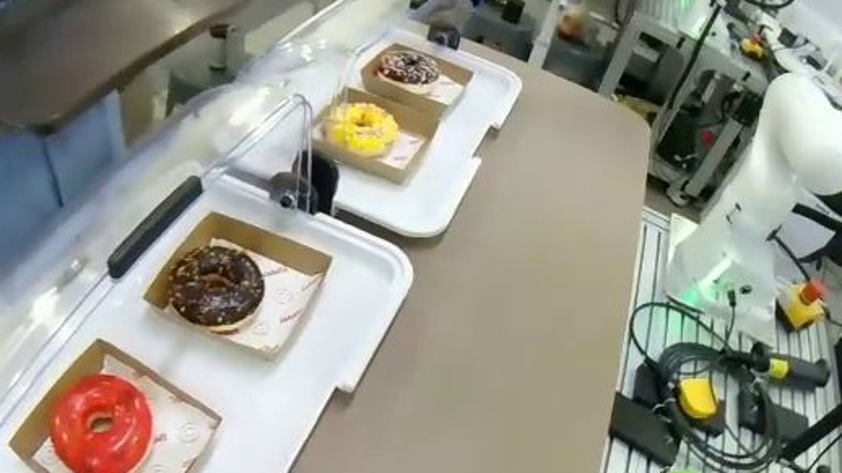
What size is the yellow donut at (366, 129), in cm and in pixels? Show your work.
True size ~ 9.2 cm
Edge pixels: (325, 130), (397, 130)
Size in pixels = 397 - 325 = 72 px
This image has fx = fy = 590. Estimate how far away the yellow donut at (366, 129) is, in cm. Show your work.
Depth = focal length * true size / size in pixels = 590 * 9.2 / 72 = 75.4 cm
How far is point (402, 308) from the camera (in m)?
0.602
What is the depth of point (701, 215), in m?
2.413
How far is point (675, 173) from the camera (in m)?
2.382
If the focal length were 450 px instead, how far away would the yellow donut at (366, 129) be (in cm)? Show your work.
Depth = focal length * true size / size in pixels = 450 * 9.2 / 72 = 57.5 cm
